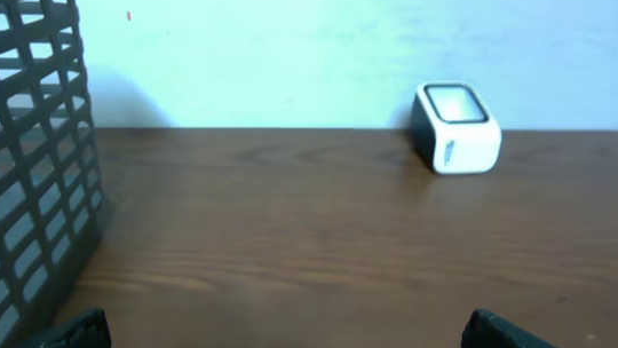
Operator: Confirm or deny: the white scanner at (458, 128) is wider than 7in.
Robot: Nope.
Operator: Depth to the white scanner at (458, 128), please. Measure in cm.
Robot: 44.8
